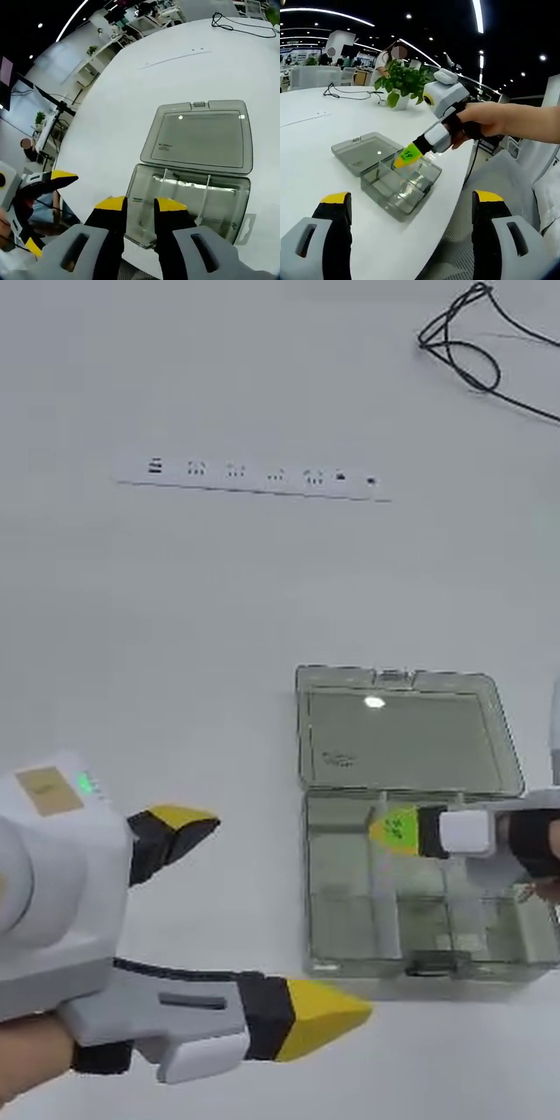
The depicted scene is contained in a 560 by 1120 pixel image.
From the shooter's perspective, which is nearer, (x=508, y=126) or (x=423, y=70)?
(x=508, y=126)

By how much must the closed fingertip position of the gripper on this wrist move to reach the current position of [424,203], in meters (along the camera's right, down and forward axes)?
(0.018, 0.081, 0.128)

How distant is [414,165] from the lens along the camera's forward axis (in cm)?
32.7

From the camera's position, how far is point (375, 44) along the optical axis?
395.6 cm

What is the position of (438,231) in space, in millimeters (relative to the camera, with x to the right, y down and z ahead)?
(40, 179, 191)

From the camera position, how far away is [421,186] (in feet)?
0.935

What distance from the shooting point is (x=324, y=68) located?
714mm

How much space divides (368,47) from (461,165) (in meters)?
5.976

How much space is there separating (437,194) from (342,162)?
0.234 metres

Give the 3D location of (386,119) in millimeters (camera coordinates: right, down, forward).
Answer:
(-155, -99, 562)

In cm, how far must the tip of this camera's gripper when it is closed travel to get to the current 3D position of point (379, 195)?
9.6

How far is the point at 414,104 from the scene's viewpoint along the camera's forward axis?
3.344ft

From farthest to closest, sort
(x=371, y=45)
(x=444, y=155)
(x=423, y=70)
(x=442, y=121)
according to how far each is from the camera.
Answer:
(x=371, y=45)
(x=423, y=70)
(x=444, y=155)
(x=442, y=121)

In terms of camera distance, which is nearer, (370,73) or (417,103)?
(417,103)

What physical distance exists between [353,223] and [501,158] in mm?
391

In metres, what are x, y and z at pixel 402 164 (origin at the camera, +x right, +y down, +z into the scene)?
(-0.028, 0.039, 0.189)

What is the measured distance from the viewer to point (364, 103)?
661 mm

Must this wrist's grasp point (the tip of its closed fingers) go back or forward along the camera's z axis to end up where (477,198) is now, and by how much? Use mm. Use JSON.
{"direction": "back", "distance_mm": 25}

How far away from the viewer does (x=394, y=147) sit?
13.32 inches

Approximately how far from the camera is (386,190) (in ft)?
0.783

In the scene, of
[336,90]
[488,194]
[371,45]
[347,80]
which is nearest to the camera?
[488,194]

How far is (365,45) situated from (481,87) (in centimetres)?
552.1

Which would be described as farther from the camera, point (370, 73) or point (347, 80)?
point (370, 73)

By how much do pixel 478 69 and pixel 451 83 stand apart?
5617 mm

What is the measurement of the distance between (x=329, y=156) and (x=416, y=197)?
23.7cm

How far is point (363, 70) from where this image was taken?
3.910 meters

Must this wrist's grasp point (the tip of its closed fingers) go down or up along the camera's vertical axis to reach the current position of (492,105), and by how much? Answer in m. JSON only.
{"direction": "up", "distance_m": 0.117}
